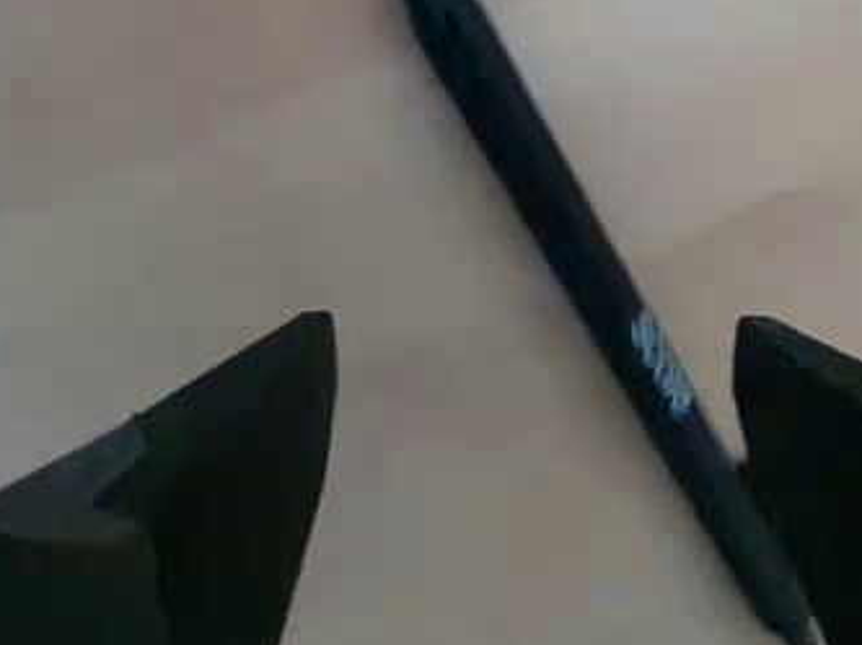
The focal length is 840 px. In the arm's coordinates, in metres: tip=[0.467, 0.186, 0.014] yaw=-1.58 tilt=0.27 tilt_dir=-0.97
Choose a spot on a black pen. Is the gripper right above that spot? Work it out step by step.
Black pen: at (596, 291)
Where the gripper would land: (507, 312)
Gap right in the picture ≈ 0.014 m
Gap up in the picture ≈ 0.002 m
Picture right, in the arm's axes = (cos(yaw), sin(yaw)) = (cos(-1.58), sin(-1.58)) = (-0.009, -1.000)
Picture up, in the arm's axes = (-sin(yaw), cos(yaw)) = (1.000, -0.009)
Move = gap right × picture right + gap up × picture up = 0.014 × (-0.009, -1.000) + 0.002 × (1.000, -0.009) = (0.002, -0.014) m
New position = tip + move = (0.467, 0.186) + (0.002, -0.014) = (0.469, 0.172) m
Distance to move = √(0.002² + (-0.014)²) = 0.014 m
Lined up (within 0.02 m)? 0.014 < 0.02, so yes
